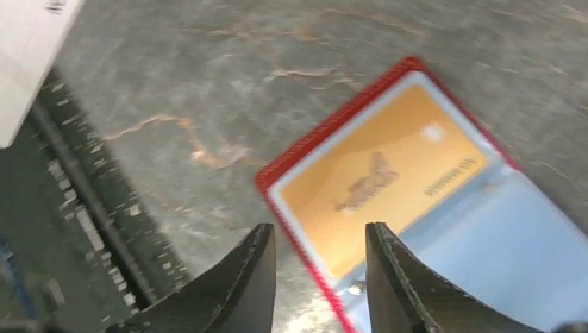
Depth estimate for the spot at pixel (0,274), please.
33.1 centimeters.
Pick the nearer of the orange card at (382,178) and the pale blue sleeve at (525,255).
The pale blue sleeve.
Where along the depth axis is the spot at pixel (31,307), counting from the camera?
31.2 centimeters.
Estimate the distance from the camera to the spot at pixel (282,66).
29.2 centimeters.
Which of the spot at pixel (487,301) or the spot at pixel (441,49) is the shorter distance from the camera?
The spot at pixel (487,301).
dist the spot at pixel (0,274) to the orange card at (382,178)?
25.2 centimeters.
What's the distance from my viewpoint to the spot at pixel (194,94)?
31.4 centimeters.
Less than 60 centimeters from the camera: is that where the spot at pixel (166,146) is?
Yes.
